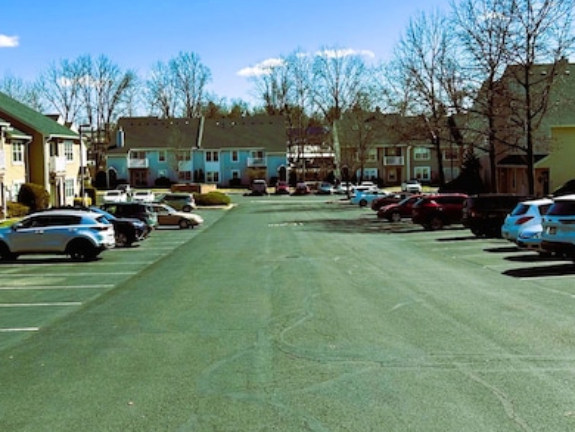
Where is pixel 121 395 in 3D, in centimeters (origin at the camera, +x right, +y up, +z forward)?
(-181, -196, 862)

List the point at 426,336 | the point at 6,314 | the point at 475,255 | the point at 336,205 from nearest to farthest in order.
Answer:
the point at 426,336
the point at 6,314
the point at 475,255
the point at 336,205

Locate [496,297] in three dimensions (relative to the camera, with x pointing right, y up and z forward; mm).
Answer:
(4067, -1578, 15393)

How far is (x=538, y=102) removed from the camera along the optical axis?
4674 centimetres

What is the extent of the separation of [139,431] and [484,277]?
42.9 feet

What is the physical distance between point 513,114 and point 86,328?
3845 cm

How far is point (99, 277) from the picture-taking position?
67.5 ft

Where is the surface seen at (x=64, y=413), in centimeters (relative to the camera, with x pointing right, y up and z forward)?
(-226, -200, 798)

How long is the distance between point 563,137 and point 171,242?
31.6m

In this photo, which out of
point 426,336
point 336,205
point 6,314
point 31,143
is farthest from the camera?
point 336,205

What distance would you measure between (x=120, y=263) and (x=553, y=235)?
42.4ft

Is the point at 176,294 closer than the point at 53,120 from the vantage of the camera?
Yes

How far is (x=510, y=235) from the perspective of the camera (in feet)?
83.9

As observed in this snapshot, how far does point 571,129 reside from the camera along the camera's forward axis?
5324 centimetres

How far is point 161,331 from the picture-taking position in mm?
12403

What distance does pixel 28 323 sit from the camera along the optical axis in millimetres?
13765

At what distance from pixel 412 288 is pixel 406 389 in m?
8.50

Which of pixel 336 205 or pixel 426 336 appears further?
pixel 336 205

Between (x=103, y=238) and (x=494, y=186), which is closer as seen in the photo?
(x=103, y=238)

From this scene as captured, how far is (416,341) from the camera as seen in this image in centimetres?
1116

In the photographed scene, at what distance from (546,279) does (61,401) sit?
12884 mm

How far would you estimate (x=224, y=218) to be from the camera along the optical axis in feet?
170

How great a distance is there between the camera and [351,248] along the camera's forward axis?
1128 inches
